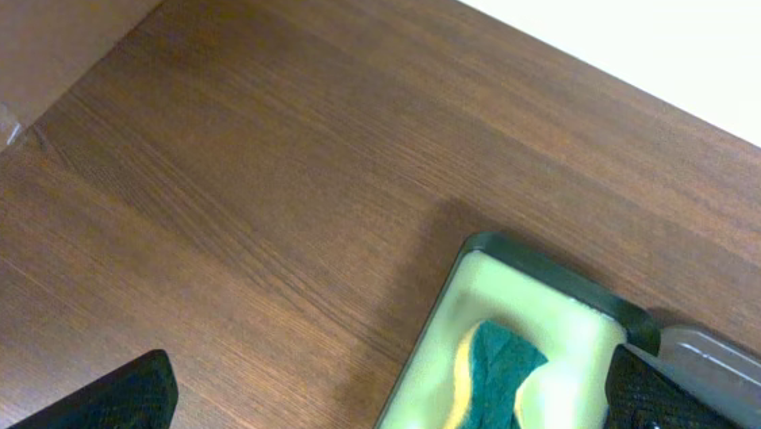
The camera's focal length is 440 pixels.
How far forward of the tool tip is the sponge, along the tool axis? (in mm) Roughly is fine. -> 209
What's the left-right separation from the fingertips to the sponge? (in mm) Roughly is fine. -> right by 87
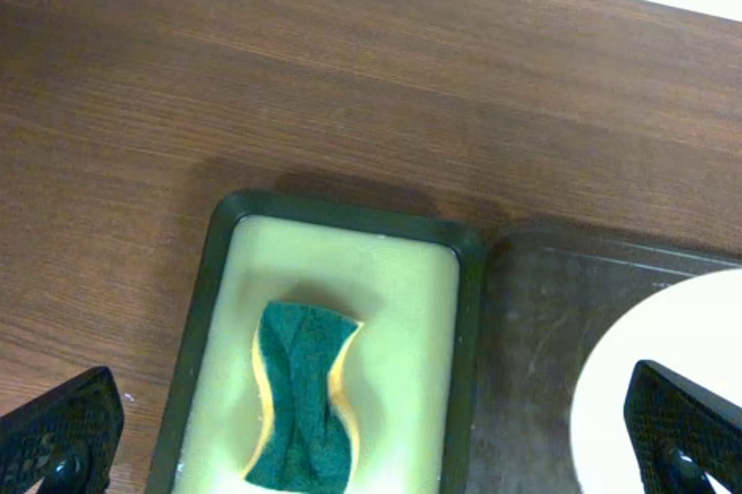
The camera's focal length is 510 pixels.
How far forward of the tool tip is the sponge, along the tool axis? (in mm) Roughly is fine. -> 151
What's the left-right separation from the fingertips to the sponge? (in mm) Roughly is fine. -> left by 43
